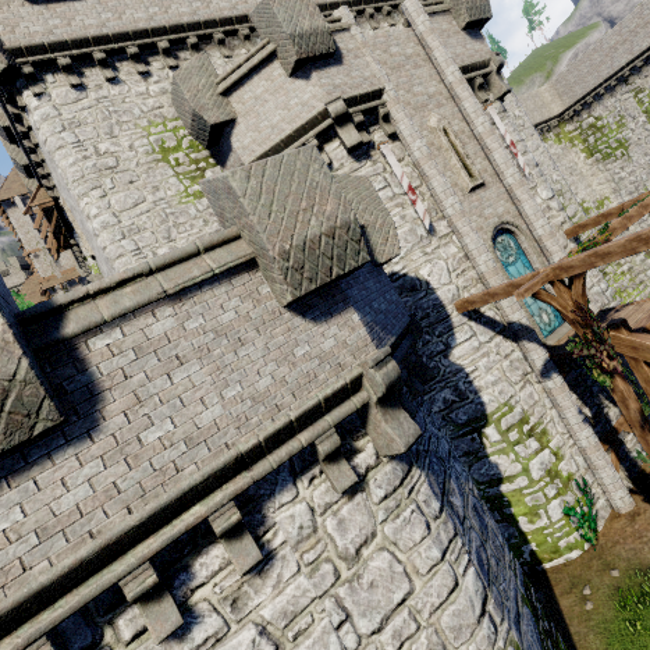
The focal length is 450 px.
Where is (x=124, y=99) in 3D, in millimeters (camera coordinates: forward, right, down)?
(13922, -6235, -7107)

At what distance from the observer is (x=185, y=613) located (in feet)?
18.3

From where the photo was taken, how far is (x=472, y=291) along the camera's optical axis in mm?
12944

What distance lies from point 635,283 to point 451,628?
745 inches

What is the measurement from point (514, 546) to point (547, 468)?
2511 mm

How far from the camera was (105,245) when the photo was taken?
13.4m

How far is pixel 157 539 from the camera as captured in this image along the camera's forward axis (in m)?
5.24

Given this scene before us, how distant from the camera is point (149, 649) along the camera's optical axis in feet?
17.8

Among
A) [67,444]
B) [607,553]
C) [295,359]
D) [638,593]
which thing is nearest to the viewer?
[67,444]

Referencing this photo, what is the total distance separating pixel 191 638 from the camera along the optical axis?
18.3 ft

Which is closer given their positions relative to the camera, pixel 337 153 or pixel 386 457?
pixel 386 457

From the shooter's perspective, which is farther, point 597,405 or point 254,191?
point 597,405

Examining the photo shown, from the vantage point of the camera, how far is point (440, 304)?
12.6 metres

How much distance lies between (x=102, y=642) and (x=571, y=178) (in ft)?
126

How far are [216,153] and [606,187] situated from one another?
32950mm

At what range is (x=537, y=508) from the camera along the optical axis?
500 inches

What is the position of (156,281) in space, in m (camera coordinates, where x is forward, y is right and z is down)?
(5.59, -2.03, -0.55)

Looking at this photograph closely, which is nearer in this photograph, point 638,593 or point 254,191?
point 254,191

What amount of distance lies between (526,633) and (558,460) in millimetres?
6350

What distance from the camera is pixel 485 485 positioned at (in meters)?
13.1

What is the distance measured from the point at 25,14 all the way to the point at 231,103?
653 cm

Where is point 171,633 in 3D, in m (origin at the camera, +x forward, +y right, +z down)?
(5.34, -1.63, 3.33)

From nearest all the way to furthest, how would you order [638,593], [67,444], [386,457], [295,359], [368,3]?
1. [67,444]
2. [295,359]
3. [386,457]
4. [638,593]
5. [368,3]
